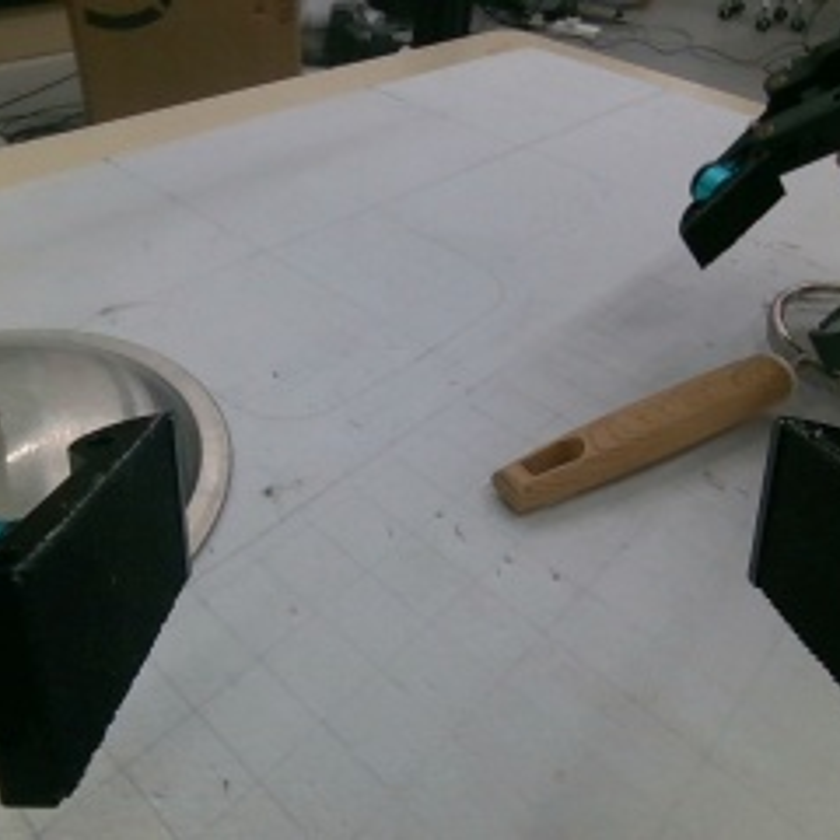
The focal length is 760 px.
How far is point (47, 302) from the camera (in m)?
0.30
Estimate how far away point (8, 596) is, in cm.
6.5
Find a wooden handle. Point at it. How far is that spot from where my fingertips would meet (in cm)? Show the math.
Where the fingertips would meet: pixel (460, 470), depth ~ 11.4 cm
Wooden handle: pixel (677, 418), depth ~ 25.0 cm
Ahead = object depth - fingertip depth = 25.0 - 11.4 = 13.6 cm
Right of the fingertips ~ 8.3 cm
Down from the fingertips ~ -0.8 cm
Total distance = sqrt(ahead**2 + right**2 + down**2) = sqrt(13.6**2 + 8.3**2 + (-0.8)**2) = 16.0 cm
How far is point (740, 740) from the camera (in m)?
0.19
